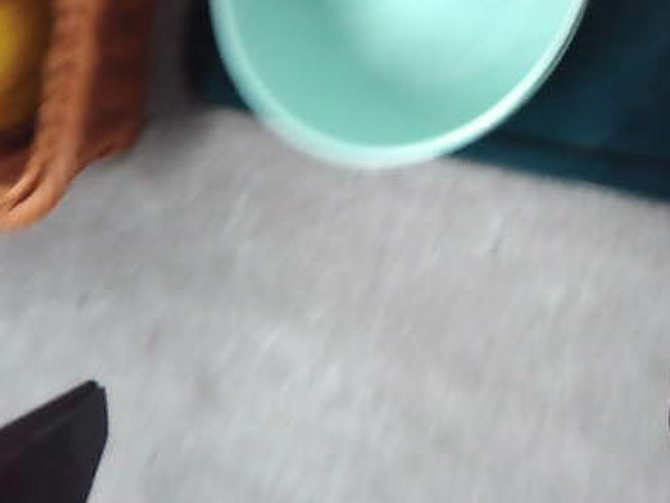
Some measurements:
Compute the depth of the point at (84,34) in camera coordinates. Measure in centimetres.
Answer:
27.6
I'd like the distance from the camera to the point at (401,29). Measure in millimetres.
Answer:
270
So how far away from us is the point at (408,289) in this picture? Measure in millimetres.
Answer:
282
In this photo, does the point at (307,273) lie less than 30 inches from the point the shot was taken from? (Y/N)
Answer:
Y
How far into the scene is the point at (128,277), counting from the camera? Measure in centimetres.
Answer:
34.9
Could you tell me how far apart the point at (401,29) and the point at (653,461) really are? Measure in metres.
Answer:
0.168
